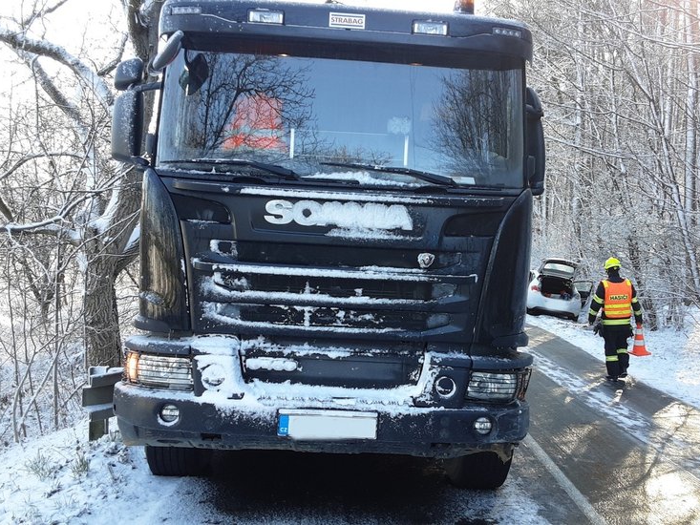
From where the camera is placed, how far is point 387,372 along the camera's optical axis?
369 centimetres

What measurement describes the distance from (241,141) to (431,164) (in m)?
1.09

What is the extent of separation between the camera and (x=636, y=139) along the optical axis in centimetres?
1426

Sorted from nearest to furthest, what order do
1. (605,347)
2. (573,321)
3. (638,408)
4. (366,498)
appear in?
(366,498) → (638,408) → (605,347) → (573,321)

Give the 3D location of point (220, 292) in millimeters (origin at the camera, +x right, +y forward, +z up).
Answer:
(-695, 3636, -161)

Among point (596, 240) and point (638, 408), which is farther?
point (596, 240)

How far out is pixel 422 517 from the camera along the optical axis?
4.07 metres

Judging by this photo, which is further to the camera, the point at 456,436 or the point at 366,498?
the point at 366,498

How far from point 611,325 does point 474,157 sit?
21.3 ft

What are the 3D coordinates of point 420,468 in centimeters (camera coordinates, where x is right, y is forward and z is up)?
(53, 506, -155)

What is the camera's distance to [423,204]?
3.67 m

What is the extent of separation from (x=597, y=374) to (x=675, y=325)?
7023mm

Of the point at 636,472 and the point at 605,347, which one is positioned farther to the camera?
the point at 605,347

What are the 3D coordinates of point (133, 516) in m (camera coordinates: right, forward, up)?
(-1.26, 3.97, -1.48)

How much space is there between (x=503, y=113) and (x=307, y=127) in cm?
118

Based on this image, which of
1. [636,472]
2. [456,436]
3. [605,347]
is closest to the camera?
[456,436]

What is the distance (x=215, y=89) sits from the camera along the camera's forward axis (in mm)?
3891

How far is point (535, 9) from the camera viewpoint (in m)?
16.4

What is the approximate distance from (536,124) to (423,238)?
123 centimetres

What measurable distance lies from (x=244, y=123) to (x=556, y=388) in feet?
20.9

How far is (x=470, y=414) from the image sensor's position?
12.0ft

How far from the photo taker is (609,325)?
31.2 ft

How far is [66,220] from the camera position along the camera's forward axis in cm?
895
